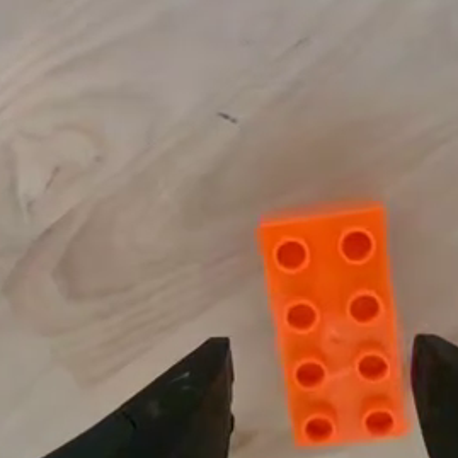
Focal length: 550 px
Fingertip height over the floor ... 57 millimeters
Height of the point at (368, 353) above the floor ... 46 millimeters
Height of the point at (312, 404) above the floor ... 45 millimeters
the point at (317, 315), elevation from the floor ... 48 millimeters
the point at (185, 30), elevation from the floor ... 0 millimeters
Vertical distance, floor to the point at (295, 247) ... 44 millimeters
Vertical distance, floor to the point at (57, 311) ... 0 millimeters
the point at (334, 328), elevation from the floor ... 45 millimeters
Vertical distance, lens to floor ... 158 millimeters
